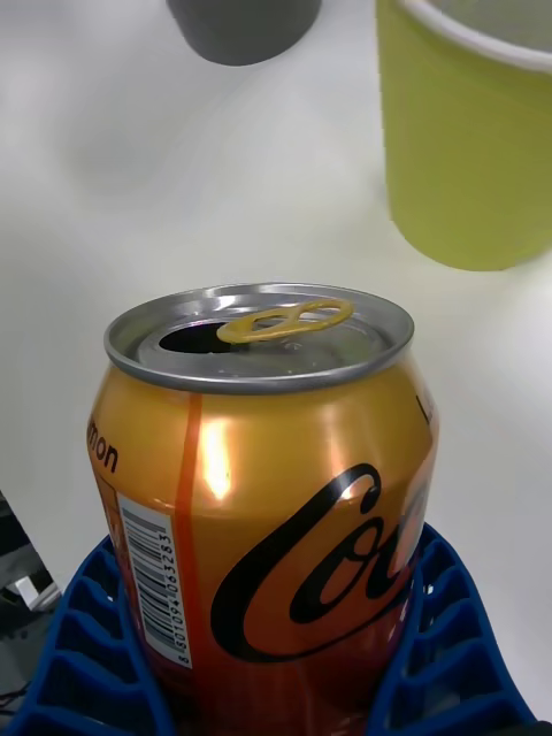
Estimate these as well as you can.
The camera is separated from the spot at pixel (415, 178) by 0.300 metres.
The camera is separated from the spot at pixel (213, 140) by 0.465 metres.
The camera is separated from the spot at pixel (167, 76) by 0.498 metres.
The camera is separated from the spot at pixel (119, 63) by 0.518 metres.
